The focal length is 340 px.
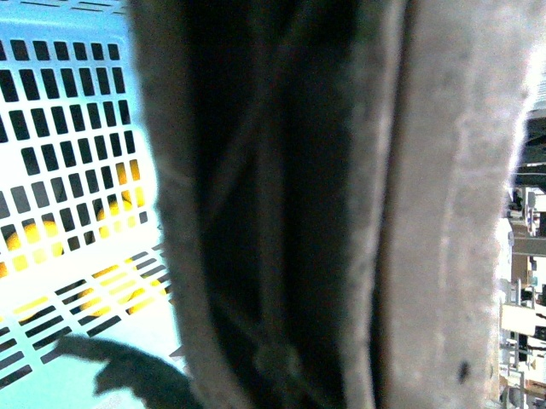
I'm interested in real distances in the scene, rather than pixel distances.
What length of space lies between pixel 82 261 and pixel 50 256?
2.6cm

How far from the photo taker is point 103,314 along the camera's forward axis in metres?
0.265

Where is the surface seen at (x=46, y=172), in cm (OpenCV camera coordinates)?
(-17.8, -2.9, 26.6)

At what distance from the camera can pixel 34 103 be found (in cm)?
24.9

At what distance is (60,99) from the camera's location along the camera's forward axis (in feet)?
0.851

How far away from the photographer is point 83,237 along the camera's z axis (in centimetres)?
30.2

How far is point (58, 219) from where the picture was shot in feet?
0.927

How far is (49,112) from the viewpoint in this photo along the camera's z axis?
0.259 m

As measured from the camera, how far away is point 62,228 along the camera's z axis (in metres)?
0.286

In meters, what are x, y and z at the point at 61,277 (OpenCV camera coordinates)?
(-0.183, 0.059, 0.293)

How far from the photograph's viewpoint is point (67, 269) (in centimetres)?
29.6

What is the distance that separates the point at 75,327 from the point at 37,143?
0.143 m

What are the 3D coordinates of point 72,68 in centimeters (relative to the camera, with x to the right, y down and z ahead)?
(-15.5, -10.9, 26.1)

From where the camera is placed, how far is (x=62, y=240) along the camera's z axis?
29.0 cm
